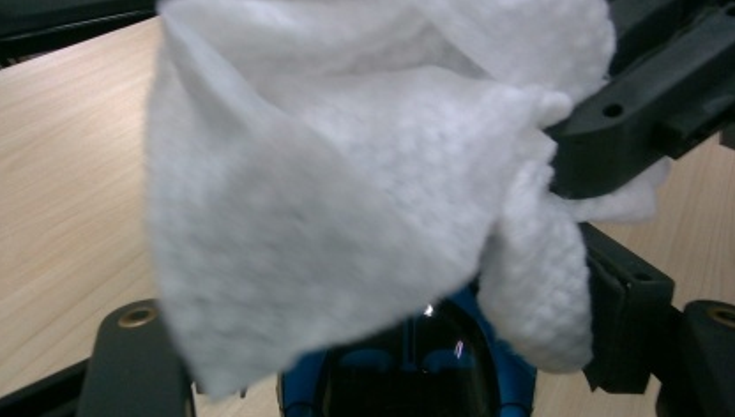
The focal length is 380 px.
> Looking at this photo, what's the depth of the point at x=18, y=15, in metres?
Roughly 0.755 m from the viewpoint.
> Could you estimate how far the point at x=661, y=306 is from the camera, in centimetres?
Maybe 6.0 cm.
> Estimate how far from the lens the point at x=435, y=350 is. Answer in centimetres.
The point at x=435, y=350 sits about 7.9 cm away.
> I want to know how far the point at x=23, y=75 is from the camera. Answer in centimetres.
About 30.9 cm.
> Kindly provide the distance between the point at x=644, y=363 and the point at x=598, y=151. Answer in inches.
That's roughly 1.4 in.
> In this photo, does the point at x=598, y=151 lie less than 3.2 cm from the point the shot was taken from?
nope
